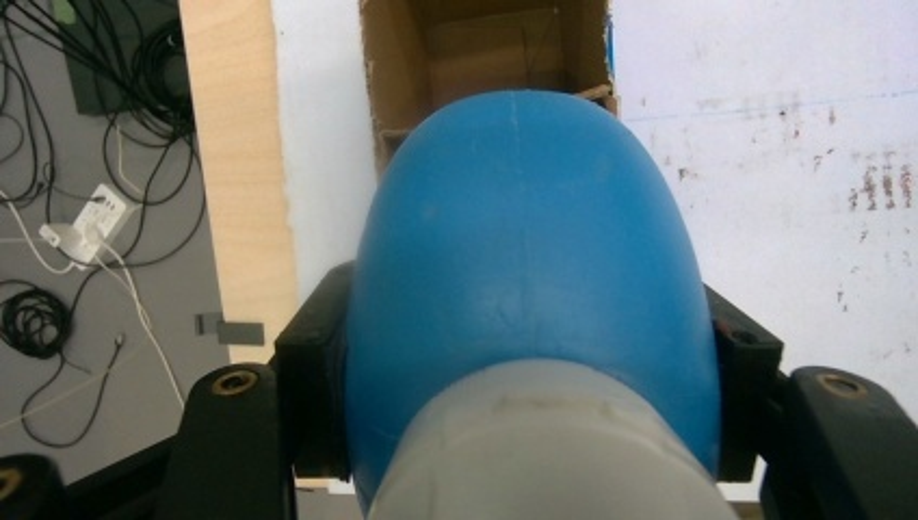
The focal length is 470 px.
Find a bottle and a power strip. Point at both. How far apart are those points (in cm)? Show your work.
Bottle: pixel (525, 271), depth ≈ 7.2 cm
Power strip: pixel (81, 228), depth ≈ 114.7 cm
Gap across the image ≈ 94.5 cm
Depth gap = 114.7 - 7.2 = 107.5 cm
Total distance = √(gap across the image² + depth gap²) = √(94.5² + 107.5²) = 143.1 cm
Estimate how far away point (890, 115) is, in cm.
31.7
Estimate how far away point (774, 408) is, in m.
0.07
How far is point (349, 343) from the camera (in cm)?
7.9
